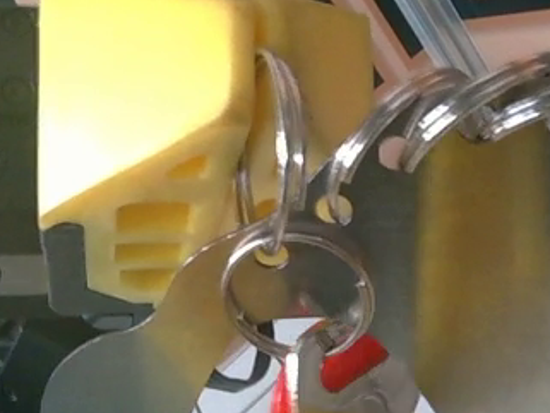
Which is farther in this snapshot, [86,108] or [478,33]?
[478,33]

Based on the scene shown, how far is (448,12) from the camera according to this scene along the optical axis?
0.806 metres

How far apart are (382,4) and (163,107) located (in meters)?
0.775

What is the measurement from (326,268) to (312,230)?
0.039 feet

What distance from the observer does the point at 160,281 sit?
117 millimetres

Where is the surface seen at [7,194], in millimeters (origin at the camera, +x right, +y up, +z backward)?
(-61, 3, -157)

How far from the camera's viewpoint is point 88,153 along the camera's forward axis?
0.088 meters

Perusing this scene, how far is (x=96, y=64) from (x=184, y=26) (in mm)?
14

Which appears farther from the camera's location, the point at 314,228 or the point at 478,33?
the point at 478,33

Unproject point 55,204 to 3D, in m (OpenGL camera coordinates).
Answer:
(-0.029, 0.000, -0.090)

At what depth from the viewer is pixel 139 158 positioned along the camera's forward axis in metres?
0.083

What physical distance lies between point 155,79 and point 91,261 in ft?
0.106

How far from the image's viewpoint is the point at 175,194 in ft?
0.291

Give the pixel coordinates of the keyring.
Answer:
(298, 293)

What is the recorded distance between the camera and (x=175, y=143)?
0.267ft

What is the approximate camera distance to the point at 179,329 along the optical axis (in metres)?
0.118

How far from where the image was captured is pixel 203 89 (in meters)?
0.079
